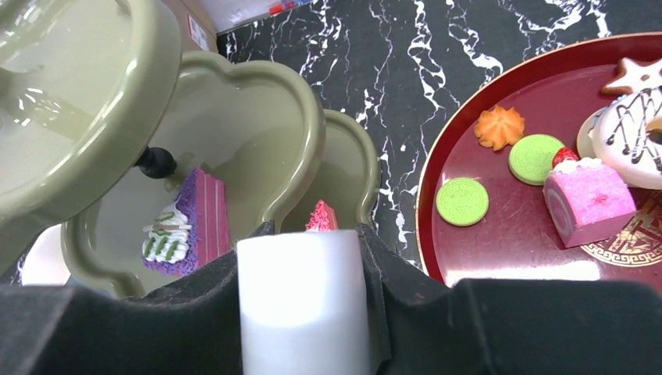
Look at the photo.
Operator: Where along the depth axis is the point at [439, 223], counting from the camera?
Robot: The point at [439, 223] sits about 306 mm away.
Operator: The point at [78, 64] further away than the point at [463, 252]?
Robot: No.
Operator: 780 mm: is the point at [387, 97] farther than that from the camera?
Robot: No.
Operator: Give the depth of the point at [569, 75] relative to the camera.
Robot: 304 mm or so.
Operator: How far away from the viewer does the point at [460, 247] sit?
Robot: It's 293 mm away.
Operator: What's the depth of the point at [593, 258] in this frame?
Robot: 254 mm, roughly.
